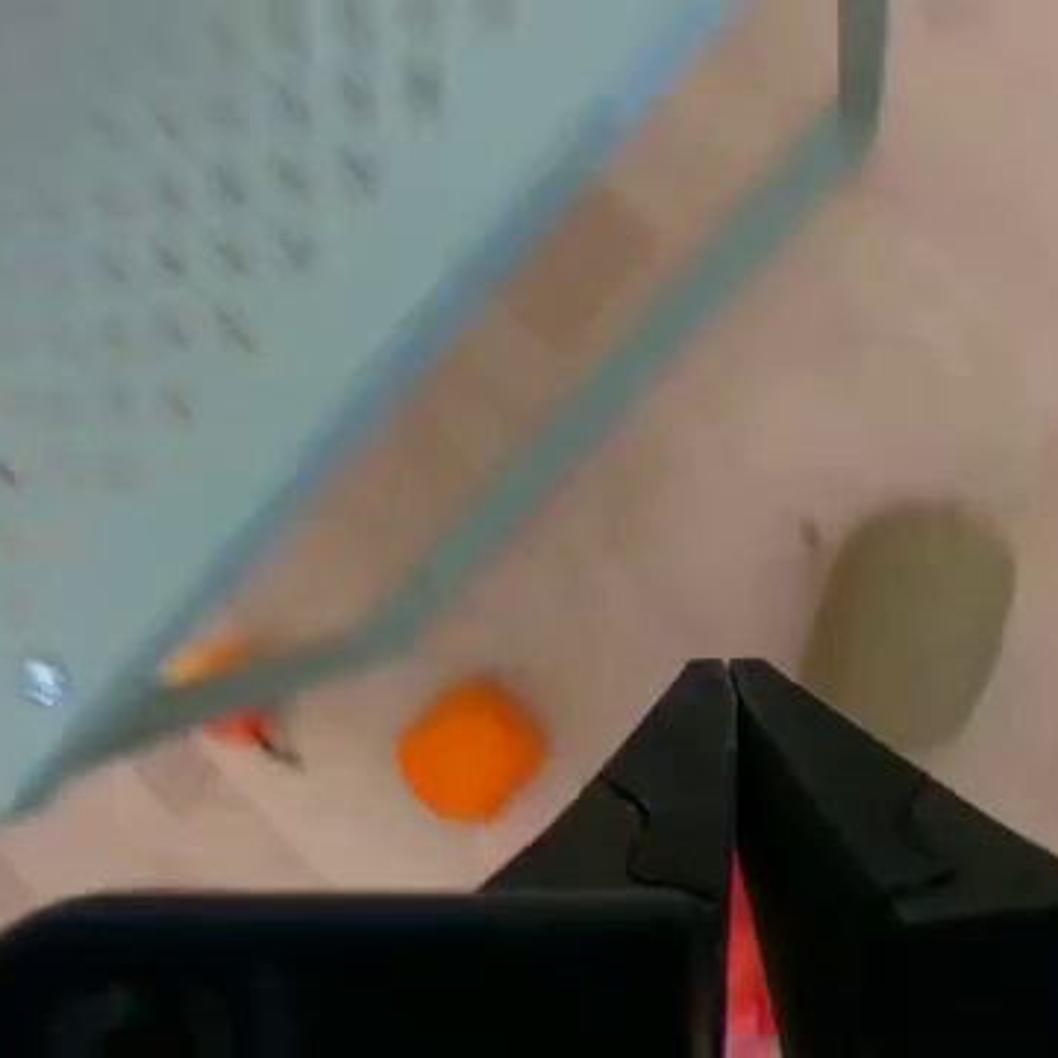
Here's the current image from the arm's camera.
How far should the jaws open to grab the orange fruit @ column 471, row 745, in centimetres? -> Probably around 4.1 centimetres.
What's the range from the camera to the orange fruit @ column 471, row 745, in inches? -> I'd say 11.3 inches.
